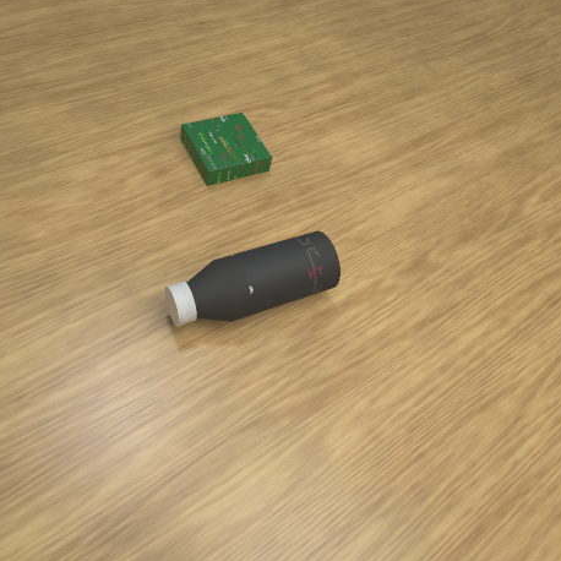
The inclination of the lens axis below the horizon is 54°.
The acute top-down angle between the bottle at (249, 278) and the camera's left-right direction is 26°.
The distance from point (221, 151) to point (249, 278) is 16.0 centimetres.
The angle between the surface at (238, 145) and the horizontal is 0°.
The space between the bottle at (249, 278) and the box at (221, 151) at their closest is 9.8 centimetres.
